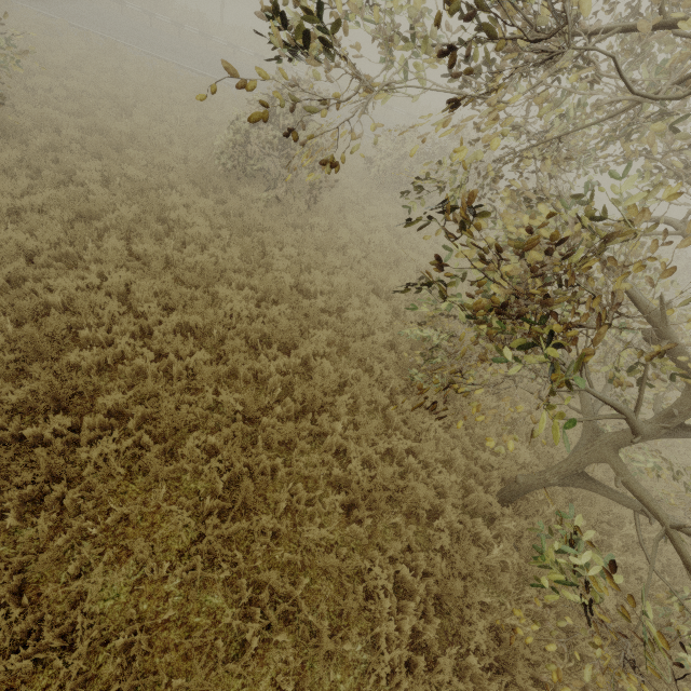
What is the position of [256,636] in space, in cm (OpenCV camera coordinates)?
(-110, 360, 428)

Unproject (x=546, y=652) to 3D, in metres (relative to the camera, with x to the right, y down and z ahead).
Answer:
(2.96, 4.51, 5.08)

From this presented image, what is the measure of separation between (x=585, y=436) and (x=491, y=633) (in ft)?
10.1

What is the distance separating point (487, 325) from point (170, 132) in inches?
590

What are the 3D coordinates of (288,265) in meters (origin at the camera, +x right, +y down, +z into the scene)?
(-1.52, -2.16, 9.27)

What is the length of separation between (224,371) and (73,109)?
13.2 m

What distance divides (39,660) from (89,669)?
510 mm

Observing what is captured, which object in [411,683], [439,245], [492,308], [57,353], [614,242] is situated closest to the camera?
[614,242]

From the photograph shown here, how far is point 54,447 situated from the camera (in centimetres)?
449

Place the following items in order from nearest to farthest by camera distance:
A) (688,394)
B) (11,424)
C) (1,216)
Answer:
(688,394) < (11,424) < (1,216)

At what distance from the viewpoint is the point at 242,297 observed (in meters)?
8.08

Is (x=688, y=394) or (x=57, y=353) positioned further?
(x=57, y=353)

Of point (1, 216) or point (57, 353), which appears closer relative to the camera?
point (57, 353)

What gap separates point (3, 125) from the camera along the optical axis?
392 inches

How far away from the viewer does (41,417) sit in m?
5.02

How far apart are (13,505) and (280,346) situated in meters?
4.78

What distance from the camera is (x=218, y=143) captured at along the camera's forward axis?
11164 mm

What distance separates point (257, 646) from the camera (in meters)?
4.22

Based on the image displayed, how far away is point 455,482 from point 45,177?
39.6ft

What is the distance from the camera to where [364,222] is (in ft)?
43.0

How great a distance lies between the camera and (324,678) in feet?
13.6

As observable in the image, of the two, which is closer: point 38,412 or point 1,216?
point 38,412

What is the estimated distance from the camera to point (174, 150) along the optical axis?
11844 millimetres
